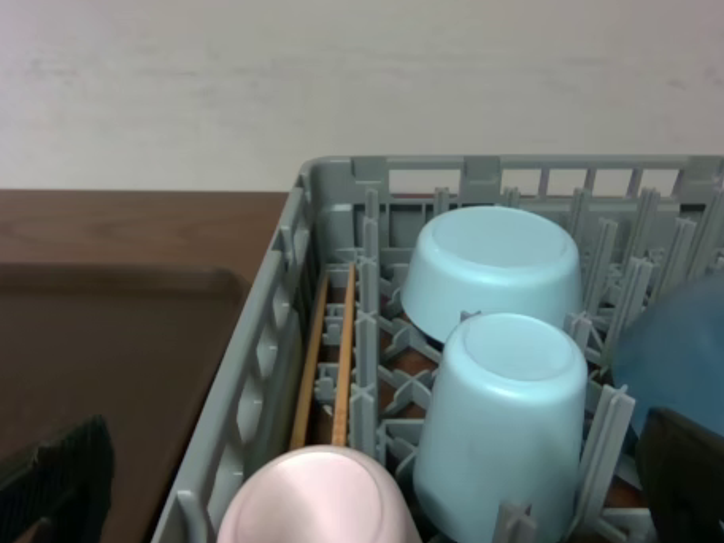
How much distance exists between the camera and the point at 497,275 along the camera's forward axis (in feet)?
0.92

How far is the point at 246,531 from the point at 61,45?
0.60 metres

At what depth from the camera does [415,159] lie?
0.43m

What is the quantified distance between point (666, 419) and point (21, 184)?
756mm

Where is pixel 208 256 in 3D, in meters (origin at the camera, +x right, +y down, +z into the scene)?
(-0.145, -0.014, 0.494)

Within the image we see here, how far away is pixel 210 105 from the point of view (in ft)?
1.91

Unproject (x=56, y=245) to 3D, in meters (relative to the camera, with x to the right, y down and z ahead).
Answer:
(-0.305, -0.026, 0.520)

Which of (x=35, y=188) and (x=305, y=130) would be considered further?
(x=35, y=188)

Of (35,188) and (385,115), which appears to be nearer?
(385,115)

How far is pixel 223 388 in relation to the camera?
205mm

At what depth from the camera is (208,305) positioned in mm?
420

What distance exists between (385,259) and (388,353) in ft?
0.41

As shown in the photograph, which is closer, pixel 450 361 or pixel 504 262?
pixel 450 361

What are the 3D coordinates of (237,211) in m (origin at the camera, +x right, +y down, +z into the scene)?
(-0.139, -0.067, 0.579)

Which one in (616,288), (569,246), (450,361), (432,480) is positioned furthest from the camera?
(616,288)

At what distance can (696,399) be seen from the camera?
20.4cm

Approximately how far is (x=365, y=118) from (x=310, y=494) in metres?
0.48

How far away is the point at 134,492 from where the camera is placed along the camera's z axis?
0.894 ft

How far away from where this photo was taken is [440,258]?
299mm

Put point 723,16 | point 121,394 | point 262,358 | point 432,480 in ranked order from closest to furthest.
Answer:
point 432,480 < point 262,358 < point 121,394 < point 723,16

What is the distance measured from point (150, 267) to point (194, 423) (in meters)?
0.20

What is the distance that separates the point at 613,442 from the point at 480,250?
0.12 meters

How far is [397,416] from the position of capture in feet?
0.99
